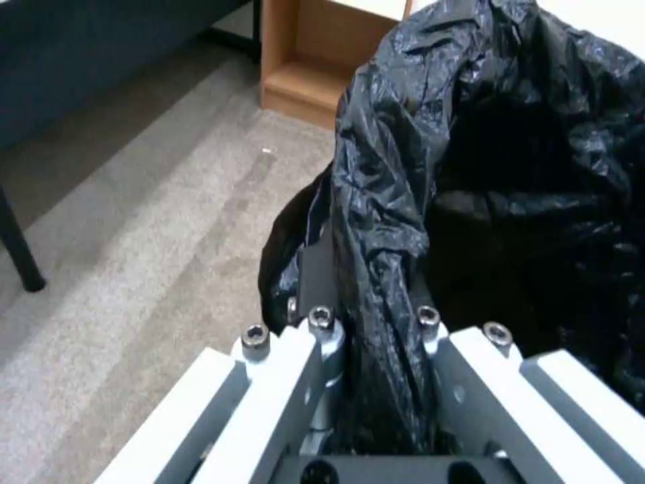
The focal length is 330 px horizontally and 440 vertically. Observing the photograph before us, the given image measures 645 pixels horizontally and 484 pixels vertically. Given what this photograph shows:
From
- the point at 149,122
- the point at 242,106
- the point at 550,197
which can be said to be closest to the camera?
the point at 550,197

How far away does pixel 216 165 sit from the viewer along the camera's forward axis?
827 millimetres

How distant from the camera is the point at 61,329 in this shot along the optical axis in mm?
510

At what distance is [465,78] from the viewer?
14.2cm

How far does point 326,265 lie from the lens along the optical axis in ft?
0.402

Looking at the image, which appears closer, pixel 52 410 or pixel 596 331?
pixel 596 331

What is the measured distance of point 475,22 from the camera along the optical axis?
0.145m

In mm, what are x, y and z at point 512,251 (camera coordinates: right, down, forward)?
(116, 5, 198)

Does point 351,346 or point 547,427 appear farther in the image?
point 351,346

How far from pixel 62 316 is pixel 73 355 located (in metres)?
0.067

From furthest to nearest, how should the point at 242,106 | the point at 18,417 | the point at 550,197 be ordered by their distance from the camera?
the point at 242,106, the point at 18,417, the point at 550,197

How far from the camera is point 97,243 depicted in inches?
24.53

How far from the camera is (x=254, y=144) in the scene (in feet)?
3.001

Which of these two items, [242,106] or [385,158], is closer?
[385,158]

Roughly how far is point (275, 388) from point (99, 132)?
96.9cm

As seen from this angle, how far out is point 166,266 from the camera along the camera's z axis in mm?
615

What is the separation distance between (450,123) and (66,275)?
2.180 feet

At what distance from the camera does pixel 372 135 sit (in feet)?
0.398

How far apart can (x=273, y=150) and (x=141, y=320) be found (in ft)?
1.621

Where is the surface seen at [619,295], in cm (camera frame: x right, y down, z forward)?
(16.4, 2.3, 18.1)

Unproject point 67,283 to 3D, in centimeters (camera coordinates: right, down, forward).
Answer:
(-43.9, 5.6, 56.0)

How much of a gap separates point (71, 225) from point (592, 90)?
0.787 meters

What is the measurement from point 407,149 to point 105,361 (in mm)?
539
